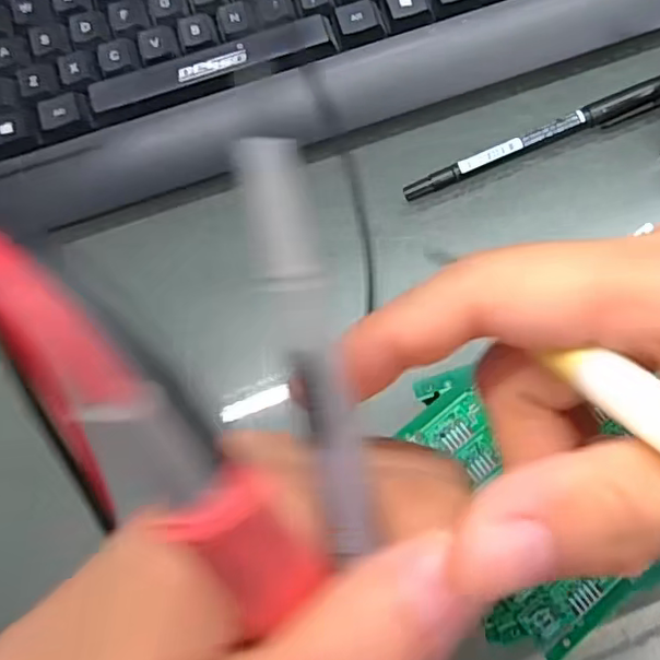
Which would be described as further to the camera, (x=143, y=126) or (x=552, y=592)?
(x=143, y=126)

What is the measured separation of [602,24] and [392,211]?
0.449 ft

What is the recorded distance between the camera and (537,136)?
0.280m

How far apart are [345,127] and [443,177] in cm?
5.2

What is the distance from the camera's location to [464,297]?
0.386ft

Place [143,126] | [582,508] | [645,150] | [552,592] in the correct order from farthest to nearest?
[143,126], [645,150], [552,592], [582,508]

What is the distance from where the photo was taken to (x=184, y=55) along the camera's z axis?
31.0 cm

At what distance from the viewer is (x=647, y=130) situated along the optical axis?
0.912ft

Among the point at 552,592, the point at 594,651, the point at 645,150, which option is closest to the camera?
the point at 552,592

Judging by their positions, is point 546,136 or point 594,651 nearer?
point 594,651

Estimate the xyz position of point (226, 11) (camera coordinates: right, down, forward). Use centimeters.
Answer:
(-4.6, -15.1, 30.6)

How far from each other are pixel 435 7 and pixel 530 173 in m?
0.091

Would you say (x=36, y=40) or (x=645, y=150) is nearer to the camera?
(x=645, y=150)

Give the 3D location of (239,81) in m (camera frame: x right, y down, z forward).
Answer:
(-0.039, -0.115, 0.301)

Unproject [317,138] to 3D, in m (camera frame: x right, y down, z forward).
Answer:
(-0.004, -0.090, 0.299)

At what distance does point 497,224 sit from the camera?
0.940 ft

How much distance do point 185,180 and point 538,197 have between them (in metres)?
0.164

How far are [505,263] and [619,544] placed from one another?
0.167 feet

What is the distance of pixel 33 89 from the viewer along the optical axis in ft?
1.050

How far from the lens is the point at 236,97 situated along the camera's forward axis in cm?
30.0

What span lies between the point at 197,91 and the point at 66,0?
8.2cm

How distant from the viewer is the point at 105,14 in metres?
0.319

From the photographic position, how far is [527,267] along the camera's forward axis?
0.369ft
